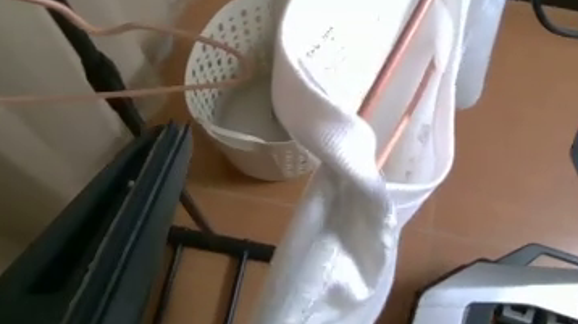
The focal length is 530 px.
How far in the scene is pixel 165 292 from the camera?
130.4cm

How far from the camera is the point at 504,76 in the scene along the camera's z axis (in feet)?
4.979

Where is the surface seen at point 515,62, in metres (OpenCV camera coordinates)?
(0.697, -0.308, 1.535)

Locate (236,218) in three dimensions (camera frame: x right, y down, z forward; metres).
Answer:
(-0.131, 0.147, 1.402)

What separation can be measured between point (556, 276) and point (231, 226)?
31.03 inches

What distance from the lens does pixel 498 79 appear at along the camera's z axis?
4.947 feet

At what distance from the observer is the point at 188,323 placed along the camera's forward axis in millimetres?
1299

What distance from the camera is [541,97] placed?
1.482 m

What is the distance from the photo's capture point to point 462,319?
1010 mm

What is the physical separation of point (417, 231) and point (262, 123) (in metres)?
0.515

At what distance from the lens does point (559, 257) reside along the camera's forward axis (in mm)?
1072

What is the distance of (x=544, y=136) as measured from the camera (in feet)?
4.698

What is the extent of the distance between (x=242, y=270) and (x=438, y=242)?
0.506 metres

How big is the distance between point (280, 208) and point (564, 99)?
89.6 centimetres

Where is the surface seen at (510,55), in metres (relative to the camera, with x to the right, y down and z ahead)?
(0.686, -0.329, 1.544)

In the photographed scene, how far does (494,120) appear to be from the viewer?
1463mm
